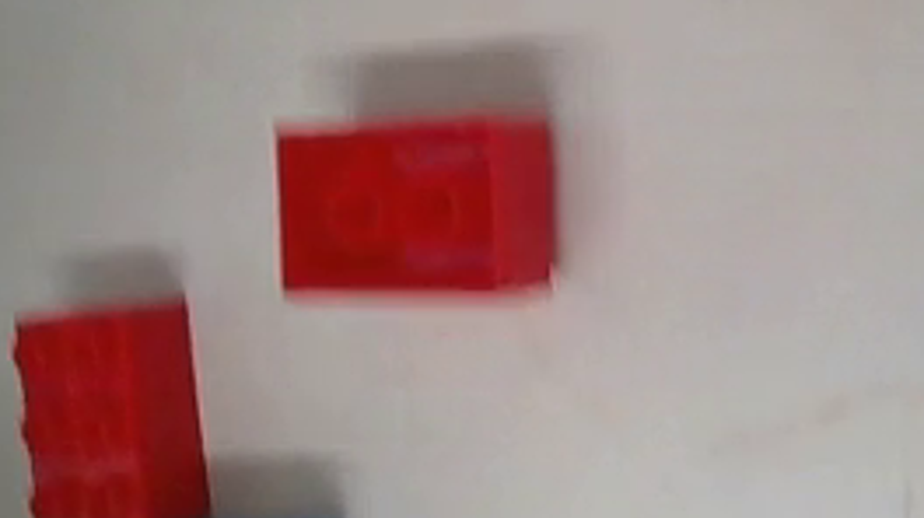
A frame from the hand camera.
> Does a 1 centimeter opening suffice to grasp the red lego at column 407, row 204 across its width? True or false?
False
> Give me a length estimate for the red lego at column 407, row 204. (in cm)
close to 5.1 centimeters
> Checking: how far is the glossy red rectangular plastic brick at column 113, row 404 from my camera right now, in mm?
Somewhere near 282 millimeters.
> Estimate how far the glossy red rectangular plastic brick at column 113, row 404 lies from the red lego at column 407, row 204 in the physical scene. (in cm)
Roughly 8.5 centimeters.
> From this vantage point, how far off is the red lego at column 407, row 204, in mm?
246 millimeters, roughly.
